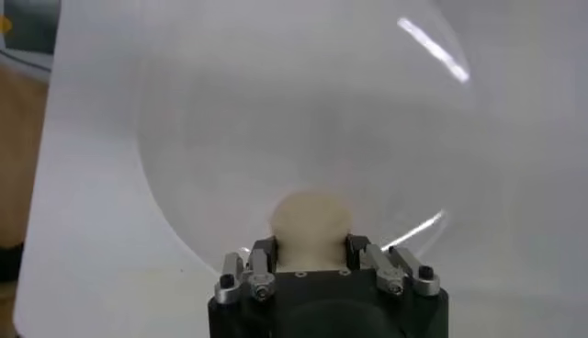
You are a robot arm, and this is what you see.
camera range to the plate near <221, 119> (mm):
285
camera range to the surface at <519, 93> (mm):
319
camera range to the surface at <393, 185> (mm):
303
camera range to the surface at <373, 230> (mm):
303
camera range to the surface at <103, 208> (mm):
278
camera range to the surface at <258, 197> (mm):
291
